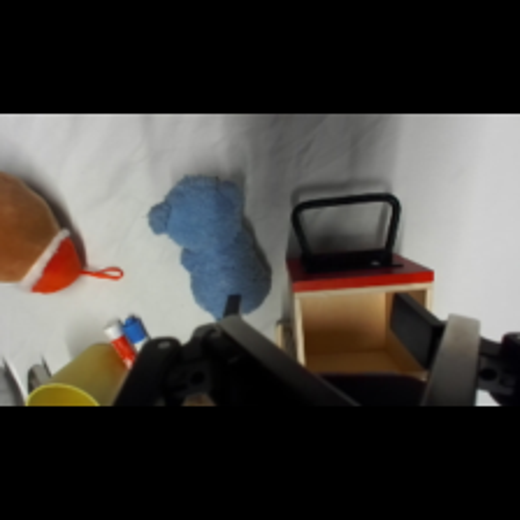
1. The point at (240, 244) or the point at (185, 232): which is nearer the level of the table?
point at (240, 244)
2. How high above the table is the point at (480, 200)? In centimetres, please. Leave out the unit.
0.0
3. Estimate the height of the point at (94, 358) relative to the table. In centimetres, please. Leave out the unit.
3.0
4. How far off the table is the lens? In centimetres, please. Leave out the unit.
30.0
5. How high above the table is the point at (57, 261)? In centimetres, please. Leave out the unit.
3.9
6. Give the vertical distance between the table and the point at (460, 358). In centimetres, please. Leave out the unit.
22.9
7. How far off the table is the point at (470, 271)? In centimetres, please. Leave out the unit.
0.0
